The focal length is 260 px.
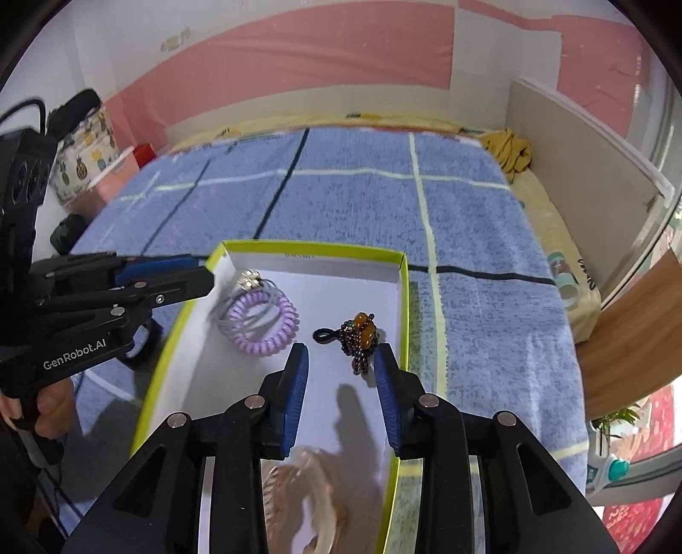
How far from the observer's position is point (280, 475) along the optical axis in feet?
0.397

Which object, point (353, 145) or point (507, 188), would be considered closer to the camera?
point (507, 188)

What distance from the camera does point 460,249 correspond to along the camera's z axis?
0.221 meters

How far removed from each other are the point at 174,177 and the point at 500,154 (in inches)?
41.54

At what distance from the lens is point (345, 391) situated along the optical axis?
6.12 inches

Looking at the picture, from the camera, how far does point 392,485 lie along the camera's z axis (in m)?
0.096

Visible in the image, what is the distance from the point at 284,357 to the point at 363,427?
70 mm

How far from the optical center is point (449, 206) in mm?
260

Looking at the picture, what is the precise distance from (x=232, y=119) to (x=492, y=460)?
1.650 m

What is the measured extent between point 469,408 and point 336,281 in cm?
13.6

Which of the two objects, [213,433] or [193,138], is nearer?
[213,433]

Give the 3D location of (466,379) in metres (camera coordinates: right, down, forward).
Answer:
(0.084, 0.062, 0.151)

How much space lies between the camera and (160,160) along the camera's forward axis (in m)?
0.468

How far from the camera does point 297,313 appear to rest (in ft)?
0.627

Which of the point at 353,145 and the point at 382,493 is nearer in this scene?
the point at 382,493

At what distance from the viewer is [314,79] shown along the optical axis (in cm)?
97.6

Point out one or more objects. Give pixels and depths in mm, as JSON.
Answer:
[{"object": "box", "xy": [403, 298], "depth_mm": 166}]

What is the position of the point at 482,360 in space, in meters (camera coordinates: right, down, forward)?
(0.099, 0.051, 0.157)
